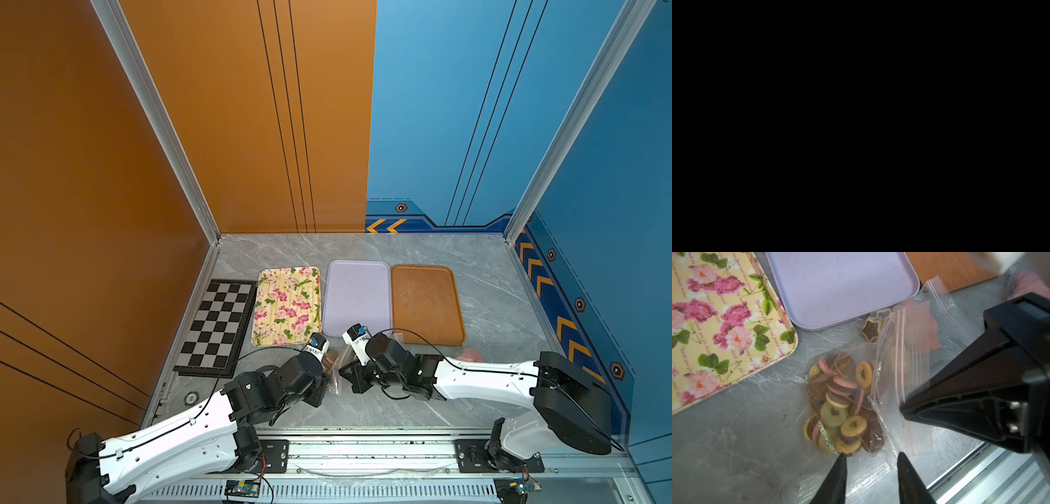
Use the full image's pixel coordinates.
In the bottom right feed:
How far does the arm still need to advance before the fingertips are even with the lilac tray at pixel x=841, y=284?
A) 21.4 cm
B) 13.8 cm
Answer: A
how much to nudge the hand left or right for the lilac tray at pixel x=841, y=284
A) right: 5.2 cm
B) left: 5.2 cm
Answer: B
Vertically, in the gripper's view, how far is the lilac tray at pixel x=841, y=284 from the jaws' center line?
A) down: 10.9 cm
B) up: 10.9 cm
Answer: B
